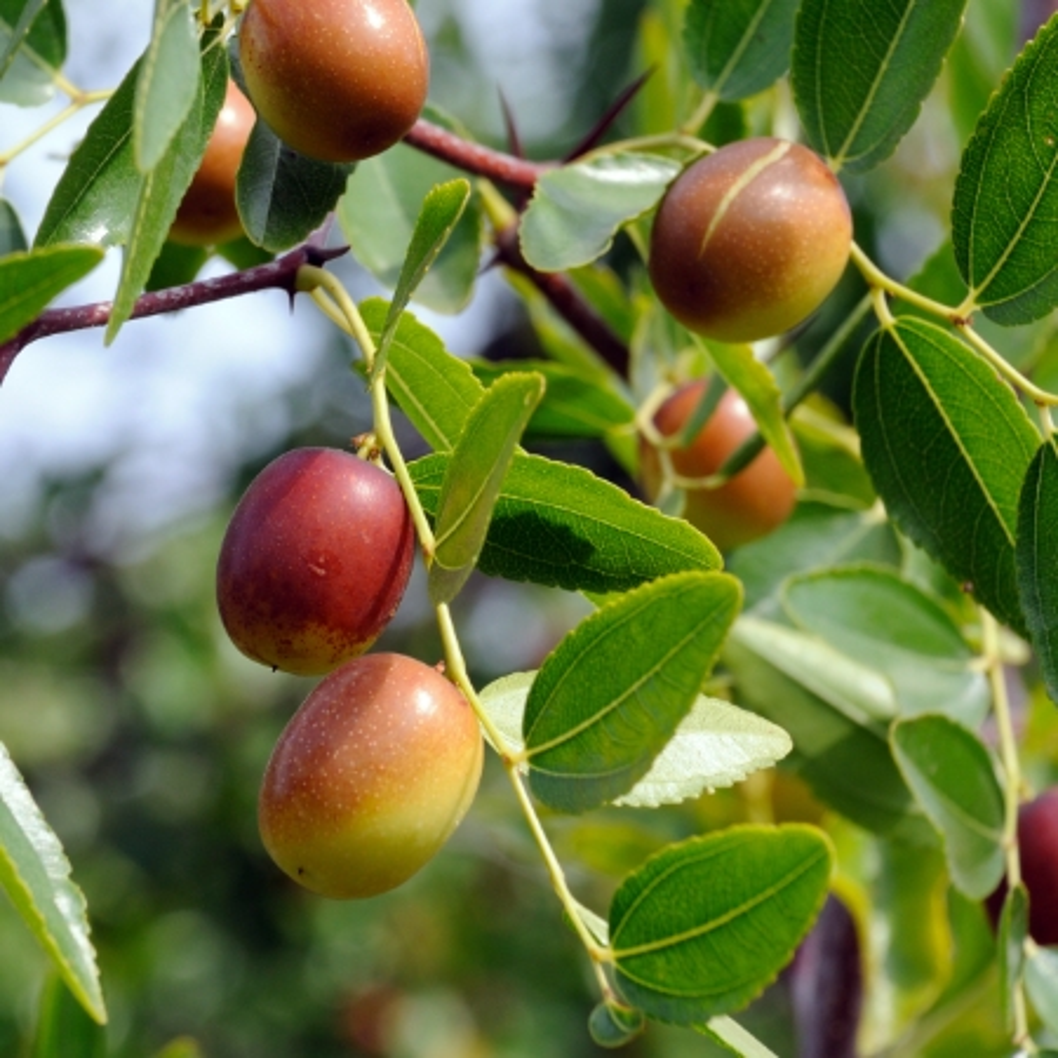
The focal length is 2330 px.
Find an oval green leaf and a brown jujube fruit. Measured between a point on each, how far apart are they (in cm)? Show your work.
Oval green leaf: at (958, 447), depth: about 26.5 cm
Brown jujube fruit: at (370, 777), depth: about 22.1 cm
Offset across the image: about 7.2 cm
Depth offset = 26.5 - 22.1 = 4.4 cm
Distance = sqrt(offset across the image^2 + depth offset^2) = sqrt(7.2^2 + 4.4^2) = 8.4 cm
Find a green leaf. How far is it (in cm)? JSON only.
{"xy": [574, 530], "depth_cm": 23.9}
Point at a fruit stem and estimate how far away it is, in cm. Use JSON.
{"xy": [1009, 793], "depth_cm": 30.0}
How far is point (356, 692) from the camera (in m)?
0.22
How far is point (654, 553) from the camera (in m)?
0.24
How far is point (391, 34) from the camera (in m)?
0.24
